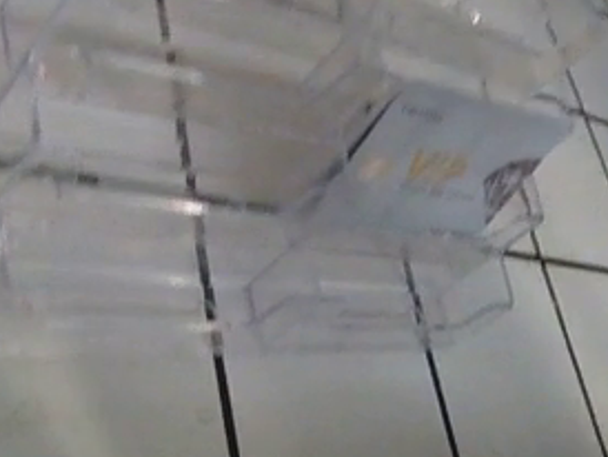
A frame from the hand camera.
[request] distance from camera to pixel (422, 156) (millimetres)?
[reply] 272 mm.
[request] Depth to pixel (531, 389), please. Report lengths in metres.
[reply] It's about 0.37 m away.
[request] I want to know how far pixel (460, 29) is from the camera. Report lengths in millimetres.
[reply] Somewhere near 453 mm.
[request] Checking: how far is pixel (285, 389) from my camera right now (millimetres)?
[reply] It's about 273 mm away.
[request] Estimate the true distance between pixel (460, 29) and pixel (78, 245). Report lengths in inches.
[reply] approx 11 in
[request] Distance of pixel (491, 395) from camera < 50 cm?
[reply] Yep.
